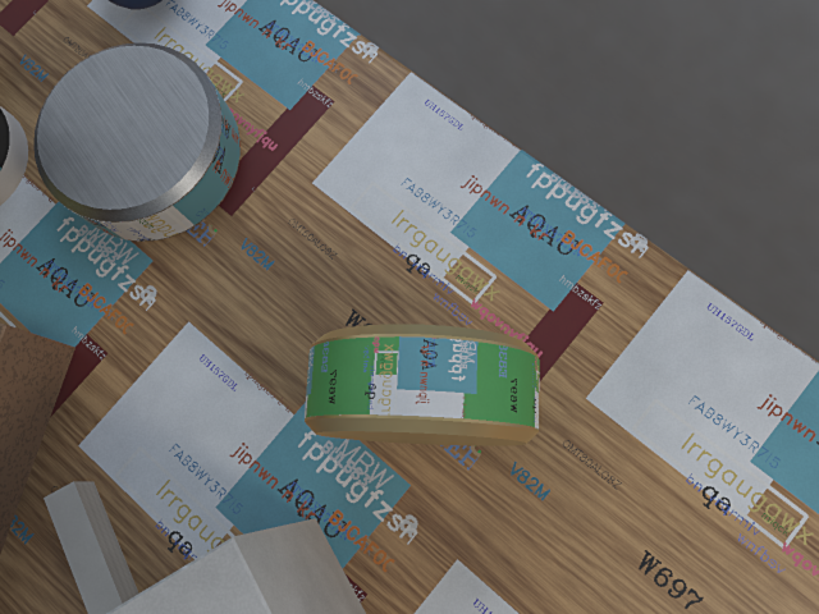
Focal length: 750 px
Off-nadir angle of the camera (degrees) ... 14
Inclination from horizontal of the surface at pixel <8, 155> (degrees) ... 89
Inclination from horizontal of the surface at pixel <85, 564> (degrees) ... 0
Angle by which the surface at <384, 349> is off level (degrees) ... 11
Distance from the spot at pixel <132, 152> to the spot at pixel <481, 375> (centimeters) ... 18.5
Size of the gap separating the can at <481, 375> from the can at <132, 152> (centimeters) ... 9.3
